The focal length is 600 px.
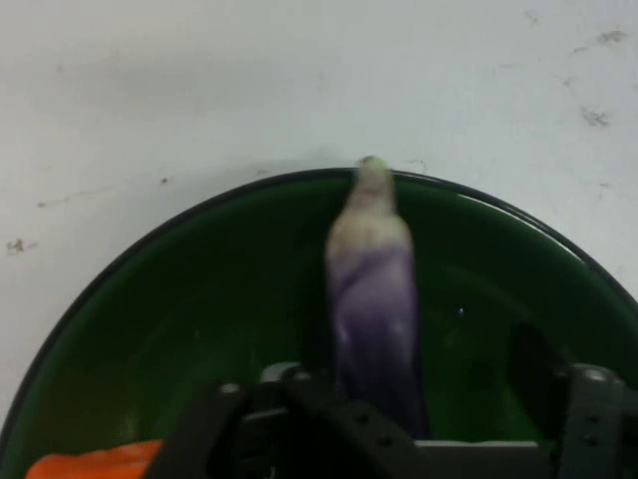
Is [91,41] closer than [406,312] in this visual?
No

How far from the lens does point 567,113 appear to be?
23.9 cm

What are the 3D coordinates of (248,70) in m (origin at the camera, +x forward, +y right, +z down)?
(0.249, -0.029, -0.069)

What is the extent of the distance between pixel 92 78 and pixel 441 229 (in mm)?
155

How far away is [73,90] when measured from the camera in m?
0.249

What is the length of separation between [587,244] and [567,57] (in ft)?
0.261

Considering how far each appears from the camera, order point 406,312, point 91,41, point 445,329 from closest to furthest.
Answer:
point 406,312 → point 445,329 → point 91,41

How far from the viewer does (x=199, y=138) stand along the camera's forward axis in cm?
24.1

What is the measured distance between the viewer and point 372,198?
0.189 m

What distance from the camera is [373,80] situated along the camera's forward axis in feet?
0.808

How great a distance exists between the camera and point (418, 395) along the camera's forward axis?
17.4 centimetres

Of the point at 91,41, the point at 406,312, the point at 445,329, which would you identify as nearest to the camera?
the point at 406,312

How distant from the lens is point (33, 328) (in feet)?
0.719

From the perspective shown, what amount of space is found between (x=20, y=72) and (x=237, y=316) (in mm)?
141

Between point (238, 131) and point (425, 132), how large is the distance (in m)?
0.074

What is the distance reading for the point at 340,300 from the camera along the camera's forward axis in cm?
18.1

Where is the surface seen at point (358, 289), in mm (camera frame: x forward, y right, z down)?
(180, 12, 15)

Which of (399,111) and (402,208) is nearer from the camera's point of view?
(402,208)

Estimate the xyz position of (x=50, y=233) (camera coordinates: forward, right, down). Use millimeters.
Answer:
(230, -102, -2)

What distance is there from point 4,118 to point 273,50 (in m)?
0.112

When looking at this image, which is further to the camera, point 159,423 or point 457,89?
point 457,89

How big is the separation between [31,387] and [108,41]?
14.4 centimetres

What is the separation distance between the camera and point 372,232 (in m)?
0.184
